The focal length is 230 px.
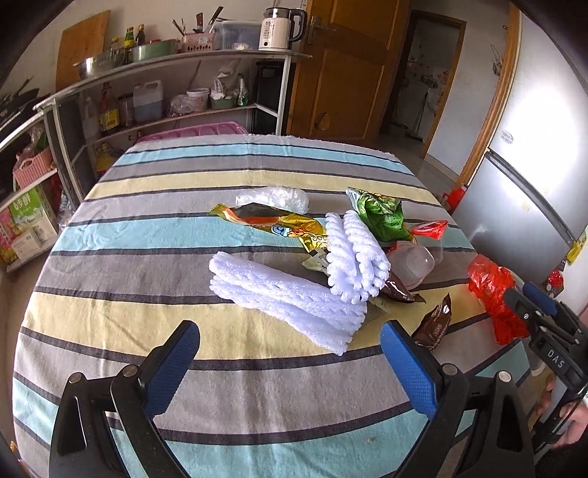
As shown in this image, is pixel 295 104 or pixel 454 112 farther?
pixel 454 112

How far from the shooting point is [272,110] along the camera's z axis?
3.230ft

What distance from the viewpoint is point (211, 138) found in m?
0.374

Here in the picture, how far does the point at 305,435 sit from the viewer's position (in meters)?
0.109

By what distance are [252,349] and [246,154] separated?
0.304 metres

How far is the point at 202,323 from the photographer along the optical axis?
152 millimetres

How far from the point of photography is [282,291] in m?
0.147

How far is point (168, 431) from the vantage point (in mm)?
95

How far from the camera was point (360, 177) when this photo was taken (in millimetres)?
337

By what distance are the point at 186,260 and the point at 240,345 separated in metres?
0.092

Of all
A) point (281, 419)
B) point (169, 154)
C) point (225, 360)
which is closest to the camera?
point (281, 419)

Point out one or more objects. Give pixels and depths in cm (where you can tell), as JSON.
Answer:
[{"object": "green wrapper", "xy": [382, 217]}, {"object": "brown sachet", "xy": [434, 324], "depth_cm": 16.3}, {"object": "clear plastic cup", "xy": [413, 261]}]

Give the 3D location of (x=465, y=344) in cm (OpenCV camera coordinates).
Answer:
(17.2, 8.6, 16.2)

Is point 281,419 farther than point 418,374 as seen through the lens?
Yes

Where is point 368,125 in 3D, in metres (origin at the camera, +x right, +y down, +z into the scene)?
(0.557, -0.957, 1.368)

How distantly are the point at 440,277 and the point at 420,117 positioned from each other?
392.2 cm

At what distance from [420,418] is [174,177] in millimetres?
385

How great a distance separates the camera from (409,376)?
0.236ft
